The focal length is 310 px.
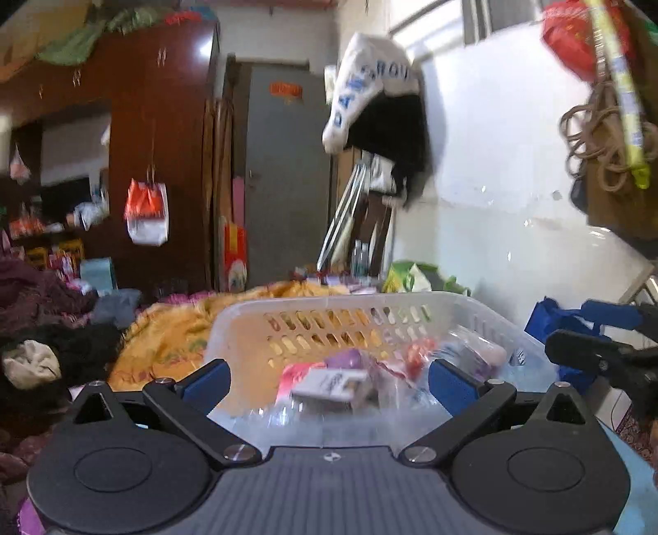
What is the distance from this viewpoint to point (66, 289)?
101.5 cm

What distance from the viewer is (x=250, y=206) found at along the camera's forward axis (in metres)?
2.487

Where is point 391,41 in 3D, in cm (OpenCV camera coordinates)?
(28.9, -115.3, 103.4)

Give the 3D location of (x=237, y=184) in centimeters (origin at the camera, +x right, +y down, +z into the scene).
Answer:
(-78.3, -92.4, 243.0)

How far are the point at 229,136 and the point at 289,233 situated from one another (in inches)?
40.26

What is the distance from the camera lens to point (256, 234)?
2573 millimetres

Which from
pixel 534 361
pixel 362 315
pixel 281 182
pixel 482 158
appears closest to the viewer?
pixel 534 361

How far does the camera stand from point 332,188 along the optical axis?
2653mm

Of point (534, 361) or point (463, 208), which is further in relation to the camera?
point (463, 208)

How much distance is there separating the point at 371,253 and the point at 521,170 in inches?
38.41

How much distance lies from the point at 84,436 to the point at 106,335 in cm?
112.9

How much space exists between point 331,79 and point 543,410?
171.4cm

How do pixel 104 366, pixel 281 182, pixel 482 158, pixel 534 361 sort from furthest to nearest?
pixel 281 182
pixel 482 158
pixel 104 366
pixel 534 361

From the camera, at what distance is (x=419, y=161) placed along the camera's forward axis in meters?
1.233

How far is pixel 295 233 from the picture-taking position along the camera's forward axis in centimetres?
266.5

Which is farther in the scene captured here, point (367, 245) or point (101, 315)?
point (367, 245)

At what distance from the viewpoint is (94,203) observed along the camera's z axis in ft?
6.303

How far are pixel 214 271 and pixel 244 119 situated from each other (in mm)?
1332

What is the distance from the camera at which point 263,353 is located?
31.9 centimetres

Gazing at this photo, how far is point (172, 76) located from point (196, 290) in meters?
1.716

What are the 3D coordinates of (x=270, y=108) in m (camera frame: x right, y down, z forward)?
(-0.492, -1.568, 2.236)

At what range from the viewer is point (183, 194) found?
201.3 centimetres

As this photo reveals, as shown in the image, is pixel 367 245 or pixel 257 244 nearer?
pixel 367 245
